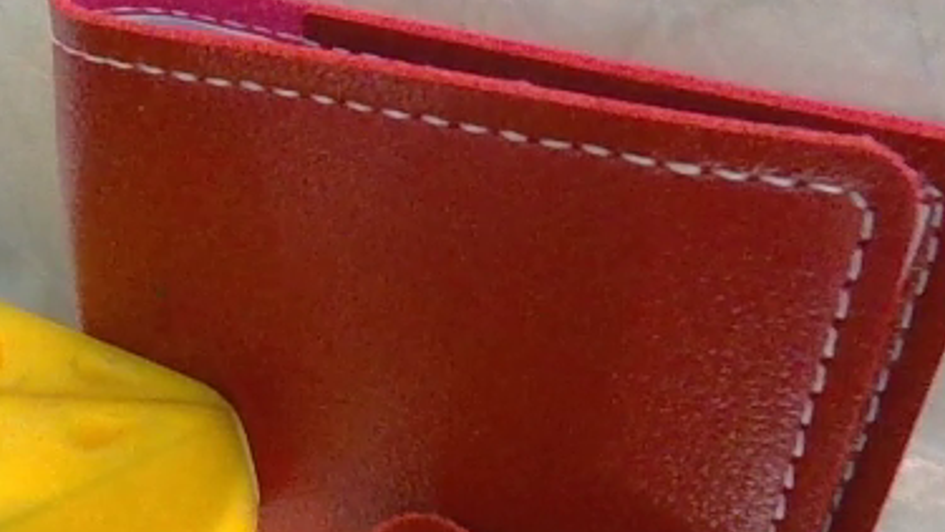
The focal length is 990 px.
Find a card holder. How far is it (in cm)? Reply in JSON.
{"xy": [616, 316], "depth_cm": 7.3}
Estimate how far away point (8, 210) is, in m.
0.118
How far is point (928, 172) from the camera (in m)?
0.071
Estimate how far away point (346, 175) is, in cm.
7.8
